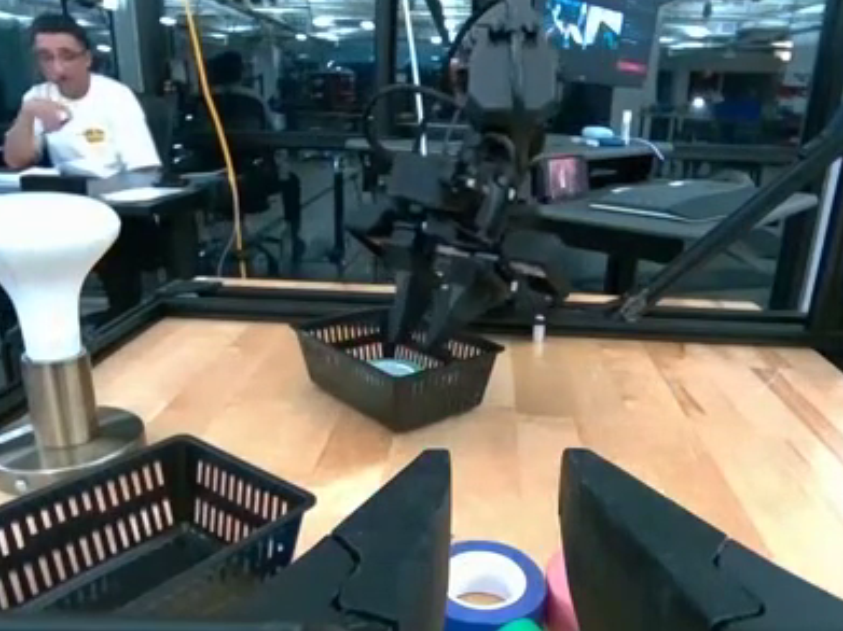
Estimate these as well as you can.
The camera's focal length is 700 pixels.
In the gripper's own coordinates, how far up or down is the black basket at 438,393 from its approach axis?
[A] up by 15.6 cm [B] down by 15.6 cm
[B]
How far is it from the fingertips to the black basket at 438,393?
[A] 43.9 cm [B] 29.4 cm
[A]
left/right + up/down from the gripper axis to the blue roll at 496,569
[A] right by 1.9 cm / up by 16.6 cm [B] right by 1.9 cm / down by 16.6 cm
[B]
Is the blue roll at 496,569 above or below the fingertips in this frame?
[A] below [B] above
[A]
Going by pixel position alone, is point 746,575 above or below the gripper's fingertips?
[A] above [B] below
[B]
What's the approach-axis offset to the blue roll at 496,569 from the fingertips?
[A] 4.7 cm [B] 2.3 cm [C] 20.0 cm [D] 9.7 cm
[C]
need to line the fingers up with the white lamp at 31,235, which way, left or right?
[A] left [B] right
[A]
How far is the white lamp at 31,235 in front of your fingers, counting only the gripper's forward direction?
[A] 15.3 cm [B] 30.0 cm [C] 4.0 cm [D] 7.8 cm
[B]
